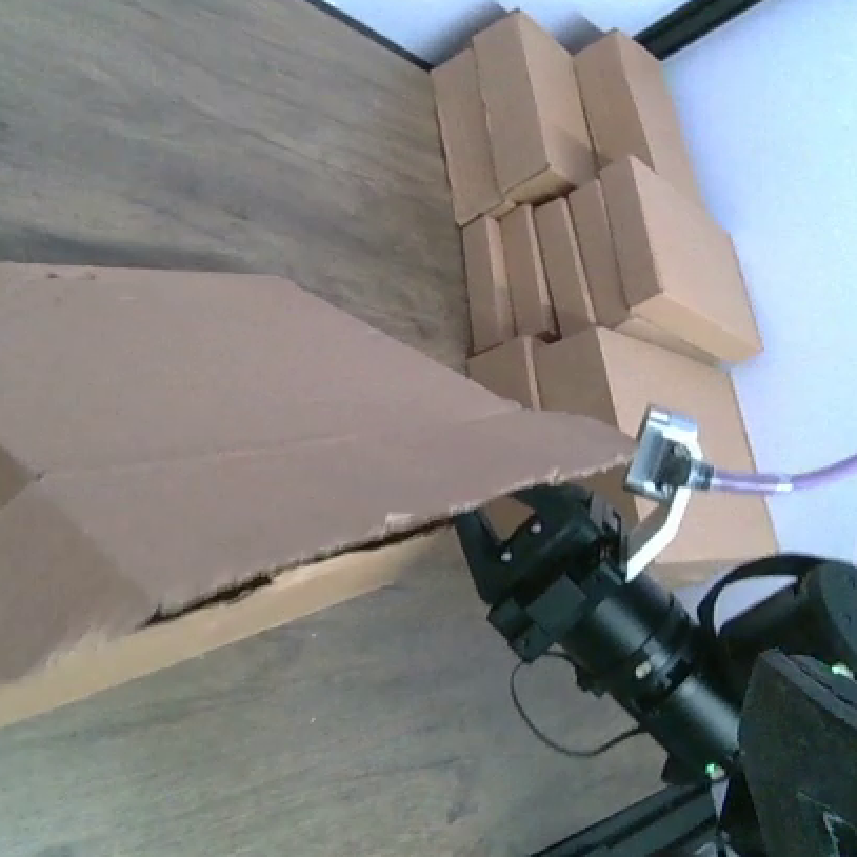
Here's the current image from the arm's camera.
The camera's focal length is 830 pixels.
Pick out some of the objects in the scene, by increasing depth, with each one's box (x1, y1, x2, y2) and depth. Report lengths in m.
small brown cardboard box: [600, 156, 762, 364]; 0.679 m
small brown cardboard box: [467, 337, 543, 537]; 0.680 m
small brown cardboard box: [499, 204, 558, 339]; 0.713 m
small brown cardboard box: [535, 198, 596, 335]; 0.718 m
small brown cardboard box: [474, 11, 598, 202]; 0.729 m
small brown cardboard box: [461, 217, 516, 352]; 0.730 m
small brown cardboard box: [575, 32, 703, 206]; 0.776 m
small brown cardboard box: [432, 48, 512, 225]; 0.797 m

